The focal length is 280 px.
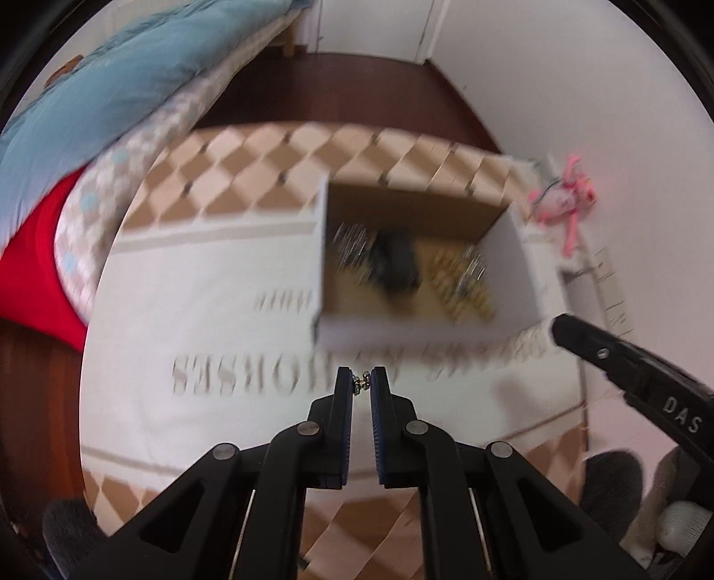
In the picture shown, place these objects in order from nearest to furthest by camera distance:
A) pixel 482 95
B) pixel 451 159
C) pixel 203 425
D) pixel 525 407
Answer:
pixel 203 425
pixel 525 407
pixel 451 159
pixel 482 95

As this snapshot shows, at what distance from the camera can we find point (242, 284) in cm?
23.0

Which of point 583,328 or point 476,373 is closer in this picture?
point 583,328

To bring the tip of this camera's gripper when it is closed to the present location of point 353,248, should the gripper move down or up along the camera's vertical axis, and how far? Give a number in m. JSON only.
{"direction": "up", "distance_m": 0.086}

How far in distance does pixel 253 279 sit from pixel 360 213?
0.376 feet

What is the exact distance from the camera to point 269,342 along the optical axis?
0.22 metres

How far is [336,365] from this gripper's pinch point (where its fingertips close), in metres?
0.09

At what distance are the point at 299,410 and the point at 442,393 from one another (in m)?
0.12

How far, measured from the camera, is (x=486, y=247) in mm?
268

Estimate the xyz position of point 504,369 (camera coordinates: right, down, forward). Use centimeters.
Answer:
(14.2, 6.5, 23.5)

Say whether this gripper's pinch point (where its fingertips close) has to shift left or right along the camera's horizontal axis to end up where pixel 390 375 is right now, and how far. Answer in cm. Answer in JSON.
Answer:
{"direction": "right", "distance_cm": 2.6}

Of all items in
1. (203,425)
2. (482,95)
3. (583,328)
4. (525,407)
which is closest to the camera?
(583,328)

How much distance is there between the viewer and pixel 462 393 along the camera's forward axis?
0.727 feet

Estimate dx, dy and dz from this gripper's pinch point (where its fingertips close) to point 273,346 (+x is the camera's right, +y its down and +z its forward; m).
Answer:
(-0.069, 0.001, 0.084)

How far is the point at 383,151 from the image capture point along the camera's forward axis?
0.32 m

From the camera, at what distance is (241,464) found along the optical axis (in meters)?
0.06

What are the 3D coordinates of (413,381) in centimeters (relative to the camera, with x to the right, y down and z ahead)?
(4.6, 6.6, 22.0)

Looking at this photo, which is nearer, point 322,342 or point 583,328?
point 583,328

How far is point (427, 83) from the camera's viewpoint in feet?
4.58

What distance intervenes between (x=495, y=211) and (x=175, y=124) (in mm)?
535

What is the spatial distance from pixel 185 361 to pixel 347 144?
31.7cm

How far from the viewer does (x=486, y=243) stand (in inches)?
10.55

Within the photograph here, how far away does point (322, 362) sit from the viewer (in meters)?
0.22

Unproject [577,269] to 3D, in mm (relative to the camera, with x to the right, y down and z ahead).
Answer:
(692, -106, 656)

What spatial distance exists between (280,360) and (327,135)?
0.30m

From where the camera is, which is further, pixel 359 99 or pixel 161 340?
pixel 359 99

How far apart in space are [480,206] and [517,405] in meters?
0.20
